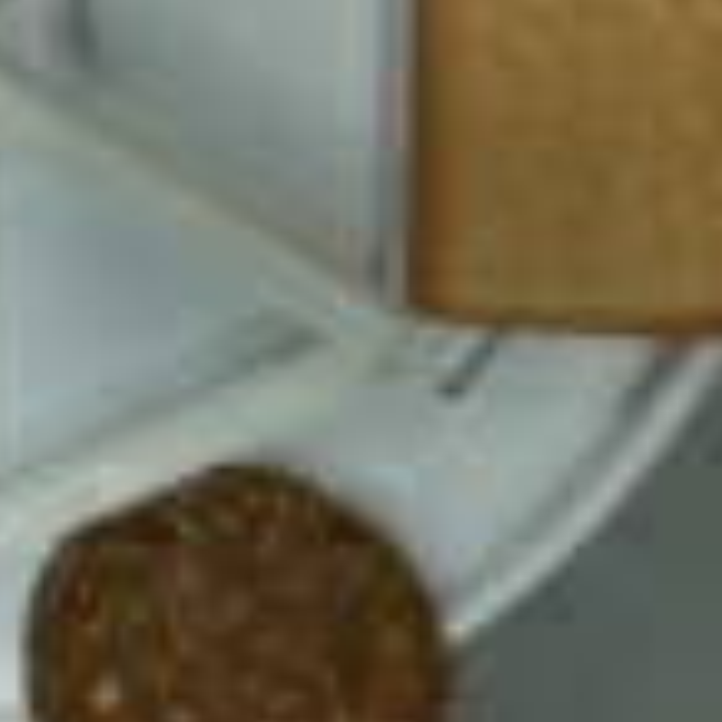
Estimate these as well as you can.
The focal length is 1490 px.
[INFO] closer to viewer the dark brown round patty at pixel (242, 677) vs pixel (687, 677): the dark brown round patty at pixel (242, 677)
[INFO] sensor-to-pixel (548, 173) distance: 0.21 m
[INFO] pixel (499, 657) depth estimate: 0.37 m
